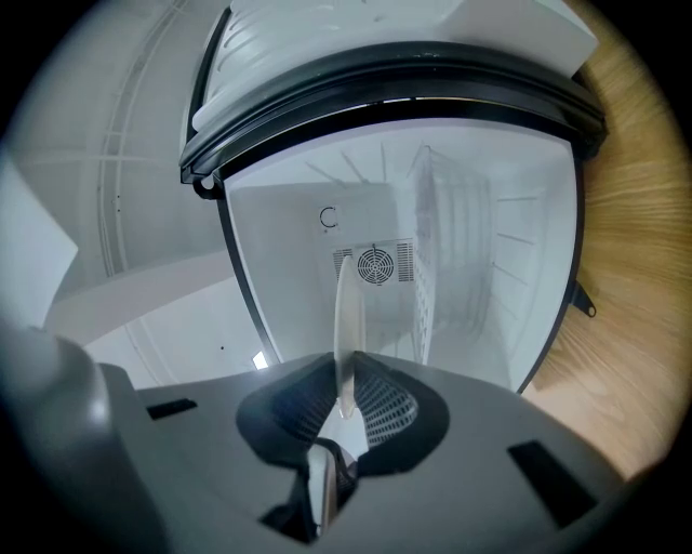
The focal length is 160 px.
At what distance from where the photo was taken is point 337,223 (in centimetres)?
35.0

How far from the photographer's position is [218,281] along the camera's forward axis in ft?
3.185

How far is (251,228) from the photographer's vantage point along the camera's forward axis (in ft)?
0.659

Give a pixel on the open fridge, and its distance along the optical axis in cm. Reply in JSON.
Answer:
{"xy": [487, 271], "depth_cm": 29.4}

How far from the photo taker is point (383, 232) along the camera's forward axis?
13.13 inches

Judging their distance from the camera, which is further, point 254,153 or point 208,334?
point 208,334

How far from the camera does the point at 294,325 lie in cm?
28.4

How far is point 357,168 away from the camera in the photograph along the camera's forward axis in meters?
0.196

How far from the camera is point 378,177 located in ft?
0.835

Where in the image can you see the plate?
(346, 313)

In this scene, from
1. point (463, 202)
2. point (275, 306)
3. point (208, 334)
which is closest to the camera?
point (275, 306)

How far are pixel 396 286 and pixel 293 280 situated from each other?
22.6cm

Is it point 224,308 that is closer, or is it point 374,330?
point 374,330

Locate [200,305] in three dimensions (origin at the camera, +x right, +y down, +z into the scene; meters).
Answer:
(-2.142, 0.448, 1.915)

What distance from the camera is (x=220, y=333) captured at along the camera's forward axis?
2.165 meters

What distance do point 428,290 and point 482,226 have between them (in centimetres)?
23.9

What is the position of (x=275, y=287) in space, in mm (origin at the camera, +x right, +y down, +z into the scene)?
(-111, 19, 243)

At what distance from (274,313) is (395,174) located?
0.975ft

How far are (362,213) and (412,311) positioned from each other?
0.256 m
